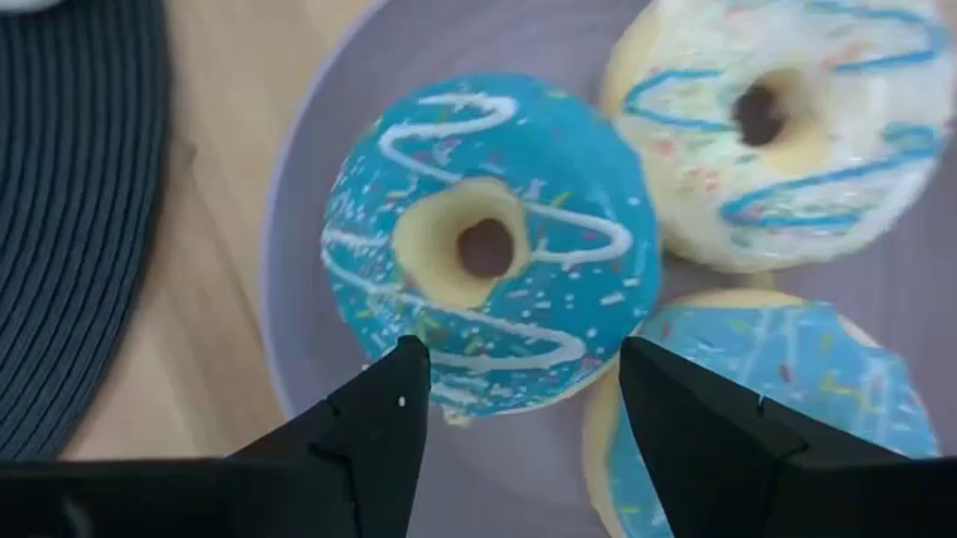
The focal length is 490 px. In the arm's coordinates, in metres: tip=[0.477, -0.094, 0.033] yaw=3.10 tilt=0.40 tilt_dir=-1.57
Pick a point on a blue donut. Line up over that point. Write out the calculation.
Blue donut: pixel (524, 348)
Spot straight below the gripper: (526, 357)
Error right in the image ≈ -0.001 m
Error up in the image ≈ 0.003 m
Image right, in the arm's axes = (cos(yaw), sin(yaw)) = (cos(3.10), sin(3.10)) = (-0.999, 0.042)
Image up, in the arm's axes = (-sin(yaw), cos(yaw)) = (-0.042, -0.999)
Move = error right × image right + error up × image up = -0.001 × (-0.999, 0.042) + 0.003 × (-0.042, -0.999) = (0.001, -0.003) m
New position = tip + move = (0.477, -0.094) + (0.001, -0.003) = (0.478, -0.097) m
Length of the move = √(0.001² + (-0.003)²) = 0.003 m
Lined up before the move (within 0.02 m)? 0.003 < 0.02, so yes
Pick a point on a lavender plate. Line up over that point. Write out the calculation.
Lavender plate: pixel (503, 483)
Spot straight below the gripper: (526, 357)
Error right in the image ≈ -0.004 m
Error up in the image ≈ -0.039 m
Image right, in the arm's axes = (cos(yaw), sin(yaw)) = (cos(3.10), sin(3.10)) = (-0.999, 0.042)
Image up, in the arm's axes = (-sin(yaw), cos(yaw)) = (-0.042, -0.999)
Move = error right × image right + error up × image up = -0.004 × (-0.999, 0.042) + (-0.039) × (-0.042, -0.999) = (0.006, 0.039) m
New position = tip + move = (0.477, -0.094) + (0.006, 0.039) = (0.483, -0.055) m
Length of the move = √(0.006² + 0.039²) = 0.039 m
Lined up before the move (within 0.02 m)? 0.039 ≥ 0.02, so no
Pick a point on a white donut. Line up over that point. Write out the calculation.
White donut: pixel (779, 196)
Spot straight below the gripper: (526, 357)
Error right in the image ≈ 0.058 m
Error up in the image ≈ 0.036 m
Image right, in the arm's axes = (cos(yaw), sin(yaw)) = (cos(3.10), sin(3.10)) = (-0.999, 0.042)
Image up, in the arm's axes = (-sin(yaw), cos(yaw)) = (-0.042, -0.999)
Move = error right × image right + error up × image up = 0.058 × (-0.999, 0.042) + 0.036 × (-0.042, -0.999) = (-0.059, -0.034) m
New position = tip + move = (0.477, -0.094) + (-0.059, -0.034) = (0.418, -0.128) m
Length of the move = √((-0.059)² + (-0.034)²) = 0.068 m
Lined up before the move (within 0.02 m)? 0.068 ≥ 0.02, so no
